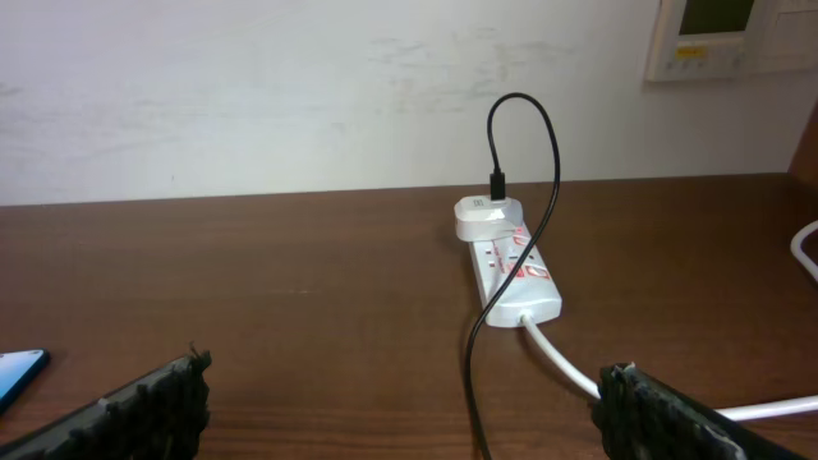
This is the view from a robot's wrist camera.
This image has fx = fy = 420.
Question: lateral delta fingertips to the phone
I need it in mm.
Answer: left by 314

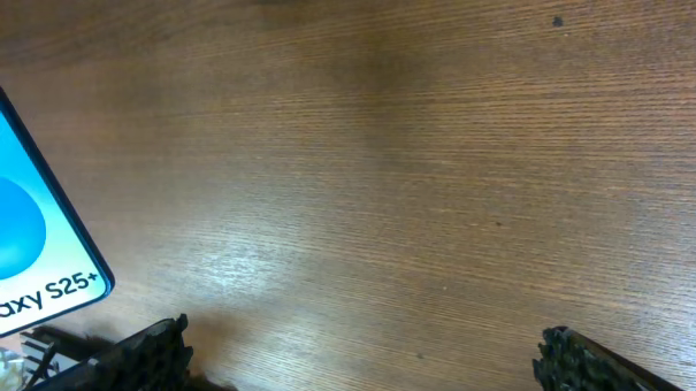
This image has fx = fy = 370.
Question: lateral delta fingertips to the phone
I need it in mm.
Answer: left by 154

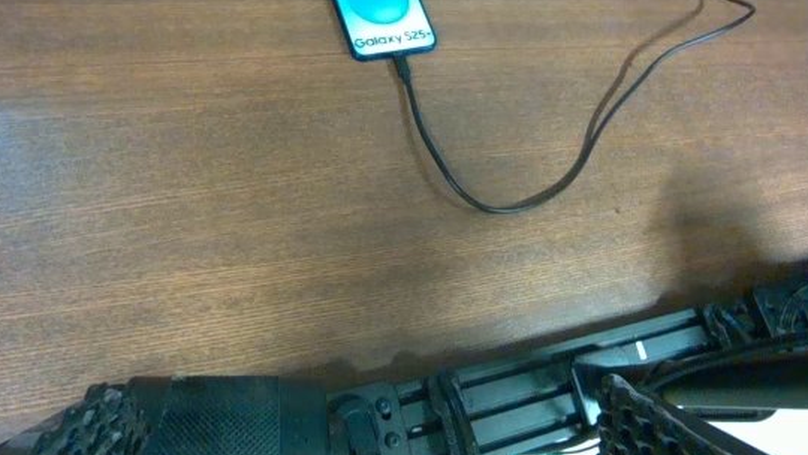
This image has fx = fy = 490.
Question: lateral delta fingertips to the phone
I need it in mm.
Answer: right by 8

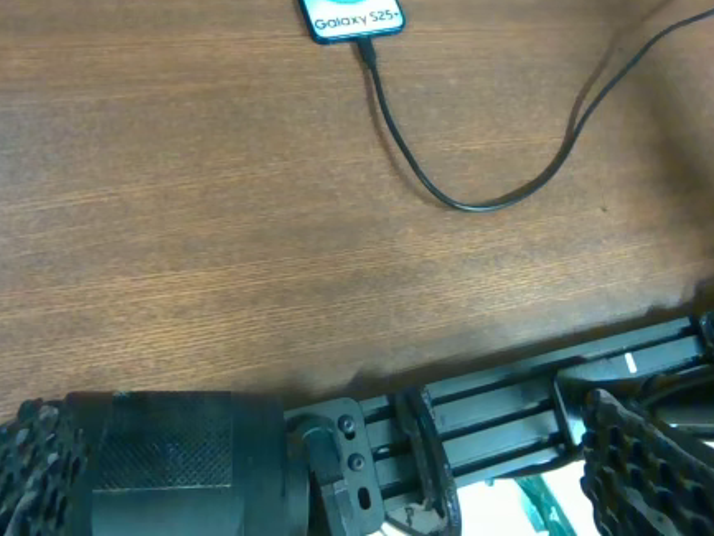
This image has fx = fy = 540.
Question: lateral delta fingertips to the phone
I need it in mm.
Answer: right by 8

